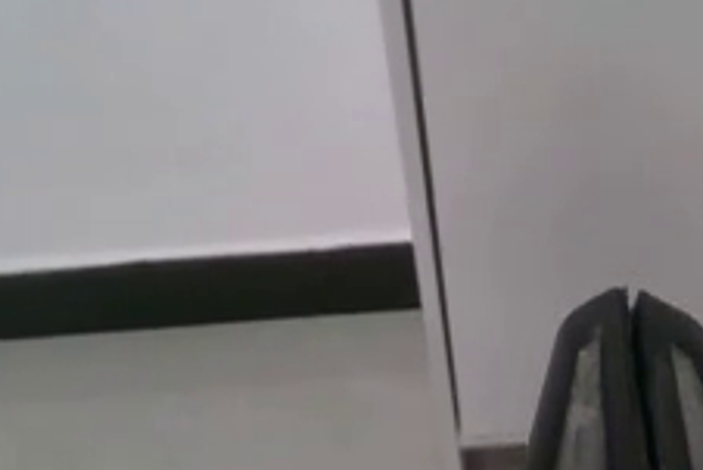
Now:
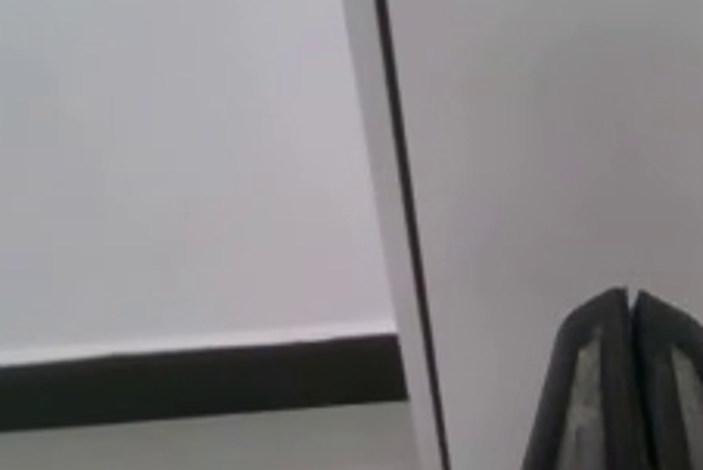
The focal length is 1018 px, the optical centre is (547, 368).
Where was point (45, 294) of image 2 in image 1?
[81, 201]
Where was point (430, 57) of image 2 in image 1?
out of view
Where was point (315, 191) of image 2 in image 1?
[328, 102]
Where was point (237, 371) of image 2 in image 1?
[255, 277]
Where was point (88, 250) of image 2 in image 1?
[122, 159]
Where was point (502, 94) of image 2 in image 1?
out of view
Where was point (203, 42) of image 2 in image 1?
out of view
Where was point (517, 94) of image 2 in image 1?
out of view
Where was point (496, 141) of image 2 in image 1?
out of view
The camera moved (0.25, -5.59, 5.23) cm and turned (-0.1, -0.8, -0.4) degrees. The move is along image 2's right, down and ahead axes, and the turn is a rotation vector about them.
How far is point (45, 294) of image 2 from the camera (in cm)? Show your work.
In image 1: (81, 201)
Lens distortion: small
Without the rotation = (81, 201) rotated by (0.1, 0.8, 0.4) degrees = (99, 197)
Disparity in y = 197 - 294 = -97 px
Pixels from centre = 197 - 368 = -171 px
Depth = (focal length * move down - pixels from centre * move ahead) / disparity = (1018 * (-5.59) - (-171) * 5.23) / (-97) = (-5690.62 - (-894.33)) / (-97) = -4796.29 / (-97) = 49.4 cm
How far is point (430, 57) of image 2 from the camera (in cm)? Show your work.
In image 1: out of view, so can't triangulate
Estimated depth ≈ 21.5 cm
